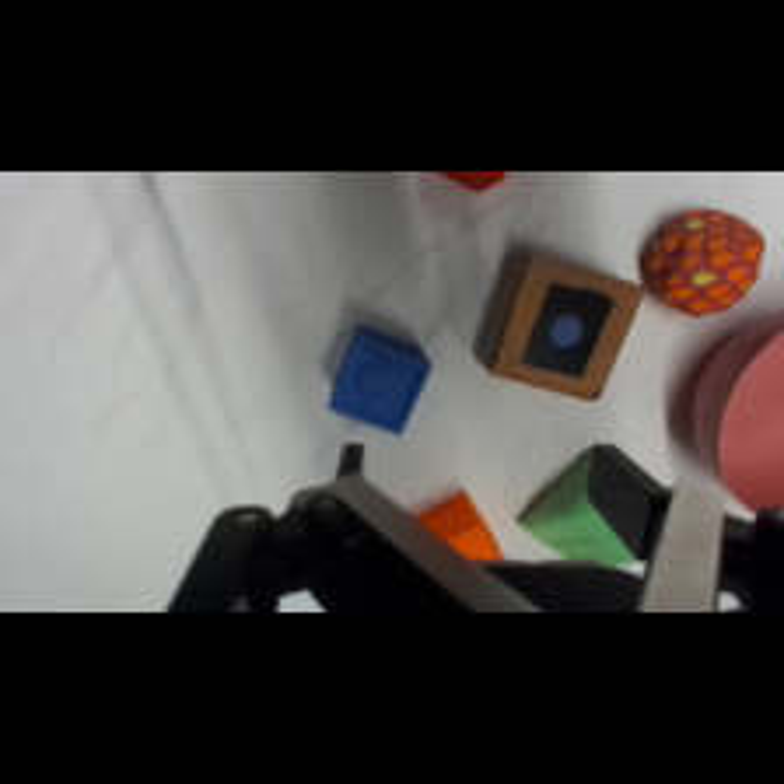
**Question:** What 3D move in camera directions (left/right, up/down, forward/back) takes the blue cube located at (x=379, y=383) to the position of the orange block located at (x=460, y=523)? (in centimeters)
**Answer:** right 6.3, then down 11.1, then forward 4.8

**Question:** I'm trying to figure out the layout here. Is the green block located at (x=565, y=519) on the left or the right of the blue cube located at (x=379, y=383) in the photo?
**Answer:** right

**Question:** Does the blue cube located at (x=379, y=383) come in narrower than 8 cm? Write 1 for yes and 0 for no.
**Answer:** 1

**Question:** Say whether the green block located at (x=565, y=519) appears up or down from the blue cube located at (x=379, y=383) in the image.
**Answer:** down

